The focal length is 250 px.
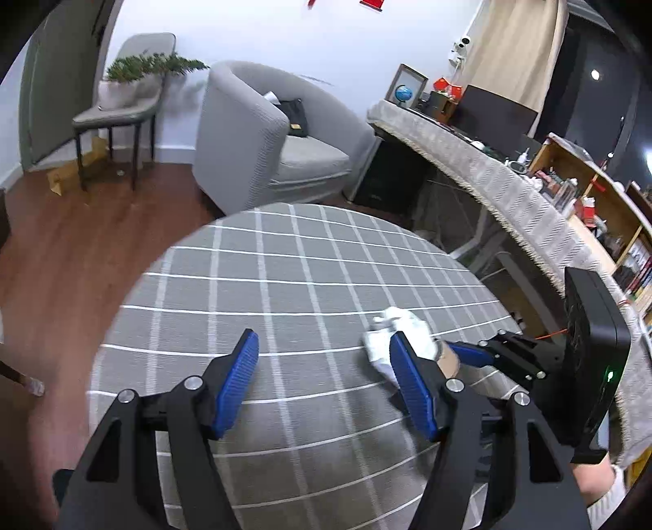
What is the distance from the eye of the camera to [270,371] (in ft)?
0.490

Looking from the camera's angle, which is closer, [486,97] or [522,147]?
[522,147]

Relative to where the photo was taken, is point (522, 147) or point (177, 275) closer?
point (177, 275)

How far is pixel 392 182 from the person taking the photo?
1.503m

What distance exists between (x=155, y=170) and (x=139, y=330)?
1.428 meters

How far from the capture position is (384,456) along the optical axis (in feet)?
0.421

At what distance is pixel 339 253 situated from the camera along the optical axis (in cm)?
26.4

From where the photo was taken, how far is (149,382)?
111mm

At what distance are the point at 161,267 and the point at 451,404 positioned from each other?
0.205 metres

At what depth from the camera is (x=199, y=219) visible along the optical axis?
977 millimetres

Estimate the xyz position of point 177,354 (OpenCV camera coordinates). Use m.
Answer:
(-0.092, 0.053, 0.132)

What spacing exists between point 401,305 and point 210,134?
3.048ft

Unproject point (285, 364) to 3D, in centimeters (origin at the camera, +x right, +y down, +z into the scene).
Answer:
(-2.6, 6.3, 15.7)

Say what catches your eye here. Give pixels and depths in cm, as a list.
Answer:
- table (285, 265): 22.2 cm
- long cluttered desk (509, 184): 67.1 cm
- wad (417, 334): 16.3 cm

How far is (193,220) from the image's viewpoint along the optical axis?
0.957 metres

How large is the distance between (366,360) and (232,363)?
12.0 cm

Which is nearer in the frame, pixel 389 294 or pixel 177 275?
pixel 177 275

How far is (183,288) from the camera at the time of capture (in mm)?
165
